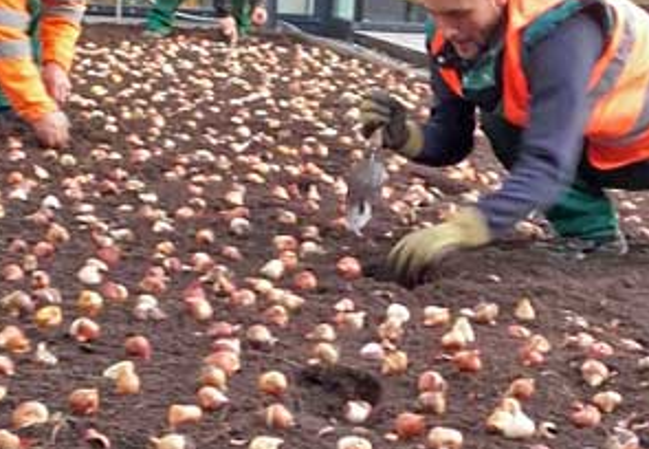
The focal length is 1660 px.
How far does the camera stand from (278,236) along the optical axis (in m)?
4.86

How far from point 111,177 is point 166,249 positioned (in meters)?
1.17

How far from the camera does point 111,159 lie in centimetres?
609

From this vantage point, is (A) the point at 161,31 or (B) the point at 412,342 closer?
(B) the point at 412,342

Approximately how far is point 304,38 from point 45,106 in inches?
225

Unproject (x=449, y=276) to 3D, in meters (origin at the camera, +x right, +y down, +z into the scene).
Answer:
(0.33, 0.13, 4.34)

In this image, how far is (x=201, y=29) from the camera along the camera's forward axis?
1168 cm

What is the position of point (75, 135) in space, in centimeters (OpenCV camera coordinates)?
(-97, -35, 658)

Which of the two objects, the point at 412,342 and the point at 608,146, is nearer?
the point at 412,342

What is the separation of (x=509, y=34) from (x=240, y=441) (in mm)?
1462

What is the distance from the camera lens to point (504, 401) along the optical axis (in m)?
3.25

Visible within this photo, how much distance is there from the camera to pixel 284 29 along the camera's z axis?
12.4 meters

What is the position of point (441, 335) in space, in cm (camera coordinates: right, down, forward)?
(27, 26, 383)

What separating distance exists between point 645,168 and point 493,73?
0.56 meters

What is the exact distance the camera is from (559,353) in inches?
146

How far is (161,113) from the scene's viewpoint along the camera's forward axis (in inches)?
290

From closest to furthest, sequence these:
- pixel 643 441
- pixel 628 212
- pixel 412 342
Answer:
1. pixel 643 441
2. pixel 412 342
3. pixel 628 212

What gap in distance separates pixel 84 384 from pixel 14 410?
24 cm

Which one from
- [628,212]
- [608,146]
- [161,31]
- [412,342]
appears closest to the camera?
[412,342]

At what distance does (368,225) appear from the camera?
5.05m

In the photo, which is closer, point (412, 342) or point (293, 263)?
point (412, 342)

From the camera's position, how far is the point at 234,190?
5.55 metres

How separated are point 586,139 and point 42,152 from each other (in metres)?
2.41
